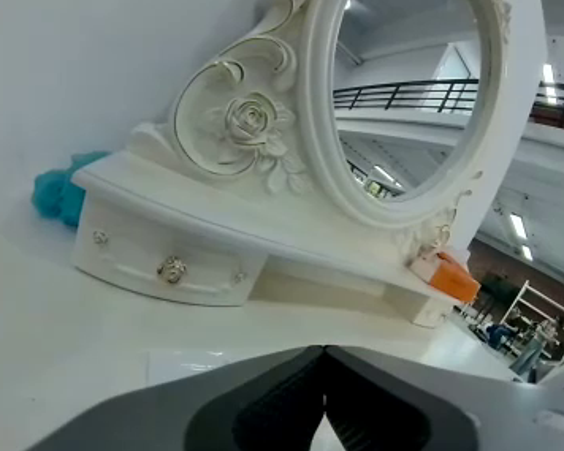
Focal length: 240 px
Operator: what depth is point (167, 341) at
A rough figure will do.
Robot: ~0.17 m.
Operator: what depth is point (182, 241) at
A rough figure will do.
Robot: ~0.20 m.
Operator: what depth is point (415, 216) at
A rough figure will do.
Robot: ~0.45 m.
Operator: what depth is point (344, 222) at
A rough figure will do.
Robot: ~0.41 m.
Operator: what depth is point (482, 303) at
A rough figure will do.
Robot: ~4.45 m.
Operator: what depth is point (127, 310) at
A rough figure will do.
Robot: ~0.18 m.
